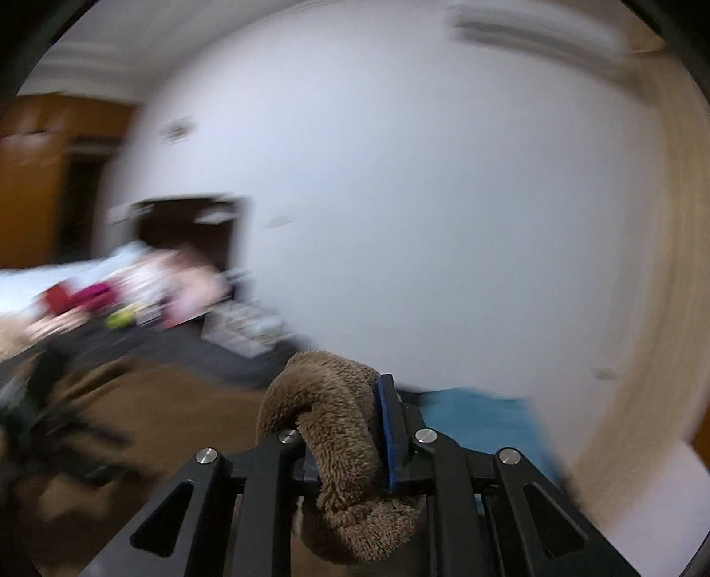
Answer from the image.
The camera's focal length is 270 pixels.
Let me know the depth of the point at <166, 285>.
51.7 inches
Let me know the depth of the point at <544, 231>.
31.7 inches
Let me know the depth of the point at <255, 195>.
49.1 inches
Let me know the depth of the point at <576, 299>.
31.2 inches
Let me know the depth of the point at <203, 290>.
46.4 inches
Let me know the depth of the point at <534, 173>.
30.4 inches
